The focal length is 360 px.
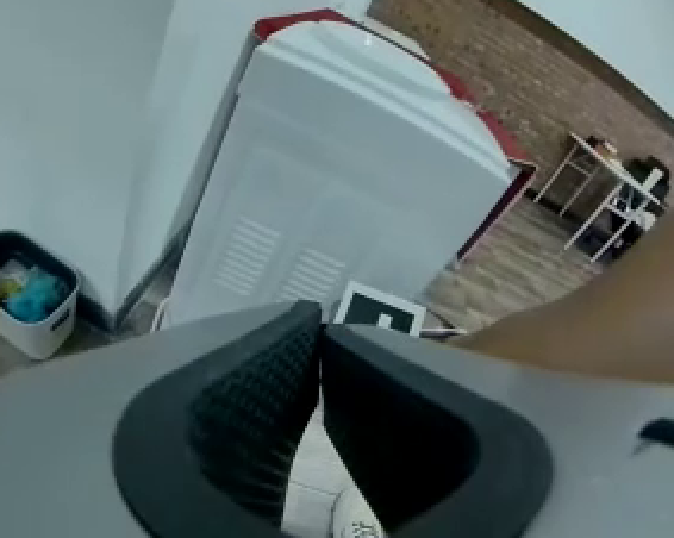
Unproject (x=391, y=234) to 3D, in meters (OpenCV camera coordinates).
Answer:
(0.058, -0.035, 0.383)

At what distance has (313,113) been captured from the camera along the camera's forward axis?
0.302 meters

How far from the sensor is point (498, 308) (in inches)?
69.43

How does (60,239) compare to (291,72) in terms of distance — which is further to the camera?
(60,239)

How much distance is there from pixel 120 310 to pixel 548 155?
3.281m

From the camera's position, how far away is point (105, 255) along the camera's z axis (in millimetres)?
671

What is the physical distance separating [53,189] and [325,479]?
3.084 feet

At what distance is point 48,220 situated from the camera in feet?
2.097

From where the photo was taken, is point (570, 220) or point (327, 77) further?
point (570, 220)

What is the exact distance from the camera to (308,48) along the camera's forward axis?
29.7 centimetres

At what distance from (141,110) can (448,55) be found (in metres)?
2.668

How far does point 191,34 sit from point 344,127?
343 mm

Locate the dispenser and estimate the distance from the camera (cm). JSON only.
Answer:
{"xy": [351, 172], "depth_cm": 33.9}

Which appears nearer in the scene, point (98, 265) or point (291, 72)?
point (291, 72)

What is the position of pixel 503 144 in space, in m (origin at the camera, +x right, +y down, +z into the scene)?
(0.467, -0.322, 0.908)

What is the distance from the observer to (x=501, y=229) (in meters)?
2.372

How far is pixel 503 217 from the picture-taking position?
99.35 inches

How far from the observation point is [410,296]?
0.438m
